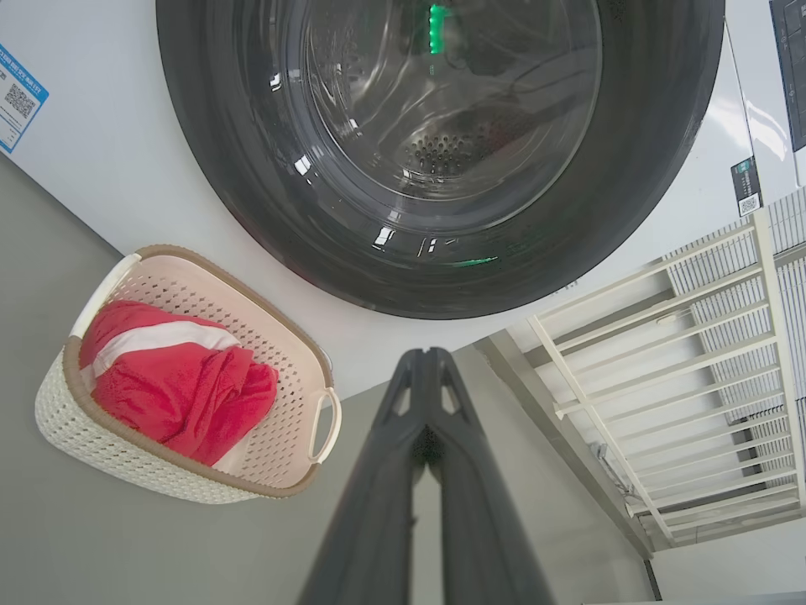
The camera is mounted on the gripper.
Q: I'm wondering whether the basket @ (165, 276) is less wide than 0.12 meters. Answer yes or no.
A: no
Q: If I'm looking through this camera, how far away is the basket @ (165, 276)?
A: I'd estimate 46.6 centimeters.
